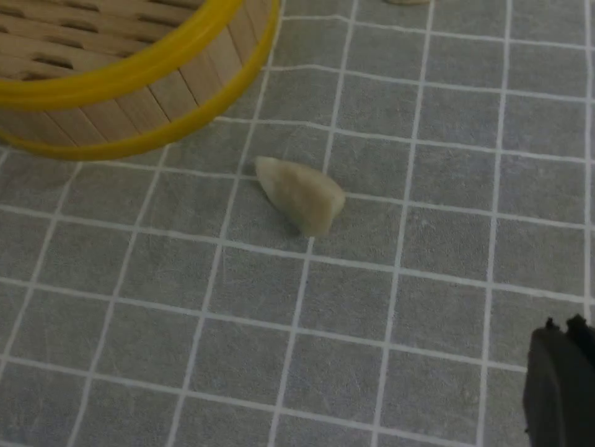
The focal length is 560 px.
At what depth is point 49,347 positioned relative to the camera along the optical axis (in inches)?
11.92

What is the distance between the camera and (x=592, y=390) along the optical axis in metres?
0.084

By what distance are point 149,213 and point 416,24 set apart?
0.202 meters

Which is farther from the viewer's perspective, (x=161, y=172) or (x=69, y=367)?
(x=161, y=172)

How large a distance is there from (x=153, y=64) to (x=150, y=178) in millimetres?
71

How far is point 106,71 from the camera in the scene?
0.943ft

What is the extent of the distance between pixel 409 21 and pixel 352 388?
23.0cm

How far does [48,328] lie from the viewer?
307mm

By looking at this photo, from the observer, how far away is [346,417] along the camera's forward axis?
0.876ft

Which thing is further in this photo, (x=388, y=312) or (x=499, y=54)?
(x=499, y=54)

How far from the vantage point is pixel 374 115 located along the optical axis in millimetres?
334

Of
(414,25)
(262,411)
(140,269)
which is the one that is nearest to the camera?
(262,411)

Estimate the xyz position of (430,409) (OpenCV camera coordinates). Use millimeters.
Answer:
(63, 89, 263)

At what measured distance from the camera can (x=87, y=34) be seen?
35.1cm

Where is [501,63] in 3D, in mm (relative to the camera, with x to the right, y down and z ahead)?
(123, -97, 334)

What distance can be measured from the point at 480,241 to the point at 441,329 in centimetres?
5.3

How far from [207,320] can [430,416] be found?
122mm

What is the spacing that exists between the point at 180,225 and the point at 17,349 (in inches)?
4.10

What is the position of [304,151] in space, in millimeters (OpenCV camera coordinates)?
(4, -42, 329)

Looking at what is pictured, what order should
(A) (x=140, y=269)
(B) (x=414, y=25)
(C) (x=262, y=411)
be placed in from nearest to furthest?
(C) (x=262, y=411) < (A) (x=140, y=269) < (B) (x=414, y=25)

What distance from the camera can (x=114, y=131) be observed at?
0.322m

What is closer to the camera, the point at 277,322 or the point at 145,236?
the point at 277,322

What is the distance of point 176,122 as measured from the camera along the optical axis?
33.4 cm
